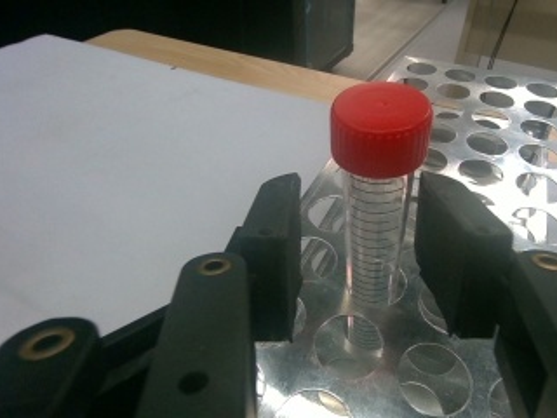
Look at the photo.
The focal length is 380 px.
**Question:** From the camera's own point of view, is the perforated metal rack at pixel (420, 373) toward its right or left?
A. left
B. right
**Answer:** B.

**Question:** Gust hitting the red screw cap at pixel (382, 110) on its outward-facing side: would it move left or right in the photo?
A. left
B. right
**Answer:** A.

